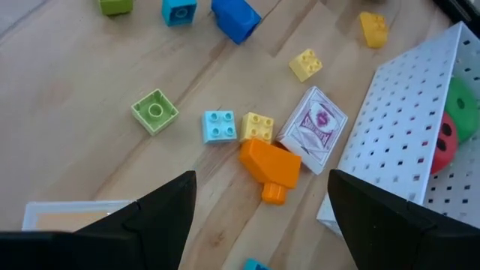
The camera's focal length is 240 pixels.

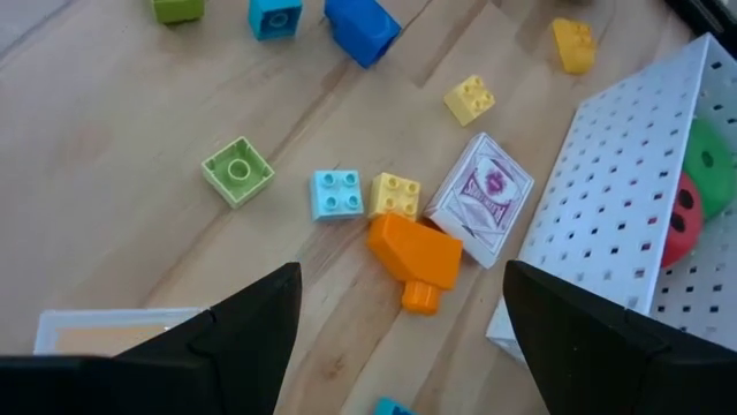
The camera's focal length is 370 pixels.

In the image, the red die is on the right.
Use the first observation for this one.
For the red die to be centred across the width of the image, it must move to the left.
